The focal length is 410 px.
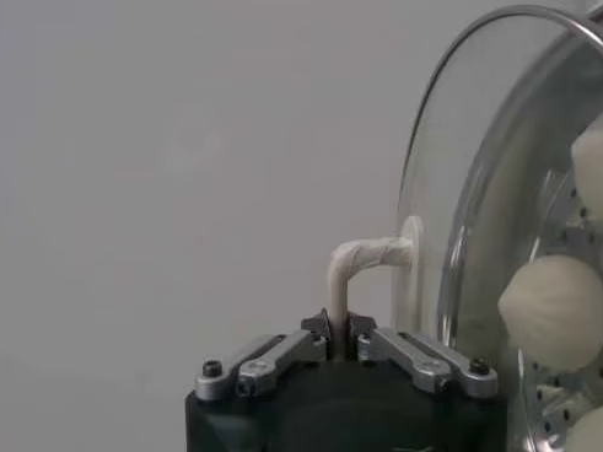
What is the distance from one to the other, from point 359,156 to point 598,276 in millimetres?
363

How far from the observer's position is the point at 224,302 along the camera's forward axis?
54.6 cm

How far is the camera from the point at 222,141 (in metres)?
0.57

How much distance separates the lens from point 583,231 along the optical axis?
0.878ft

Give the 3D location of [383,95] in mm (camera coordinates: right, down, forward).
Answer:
(119, -189, 585)

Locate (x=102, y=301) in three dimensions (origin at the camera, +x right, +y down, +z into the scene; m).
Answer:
(-0.265, 0.101, 0.541)

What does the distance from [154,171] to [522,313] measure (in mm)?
480

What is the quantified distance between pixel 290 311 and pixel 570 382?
34.6 cm

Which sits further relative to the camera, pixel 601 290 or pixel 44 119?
pixel 44 119

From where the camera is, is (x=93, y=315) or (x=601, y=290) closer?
(x=601, y=290)

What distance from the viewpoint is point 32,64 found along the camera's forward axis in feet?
1.89

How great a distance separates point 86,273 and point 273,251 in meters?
0.25

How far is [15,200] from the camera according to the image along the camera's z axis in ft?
1.81

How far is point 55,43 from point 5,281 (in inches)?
13.29

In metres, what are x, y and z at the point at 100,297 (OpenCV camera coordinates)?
(-0.268, 0.096, 0.542)

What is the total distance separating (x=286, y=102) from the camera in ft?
1.91

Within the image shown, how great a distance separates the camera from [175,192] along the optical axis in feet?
1.84

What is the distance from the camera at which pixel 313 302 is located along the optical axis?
0.55 m

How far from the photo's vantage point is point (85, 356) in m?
0.53

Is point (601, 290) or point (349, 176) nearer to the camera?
point (601, 290)

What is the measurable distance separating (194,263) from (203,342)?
0.345 ft
